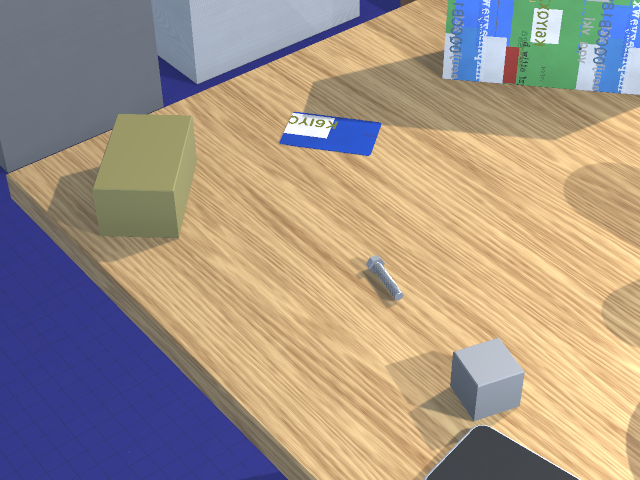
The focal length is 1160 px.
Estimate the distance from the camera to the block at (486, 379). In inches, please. 31.1 in
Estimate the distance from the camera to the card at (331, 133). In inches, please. 42.4 in
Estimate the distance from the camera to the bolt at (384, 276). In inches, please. 35.9 in
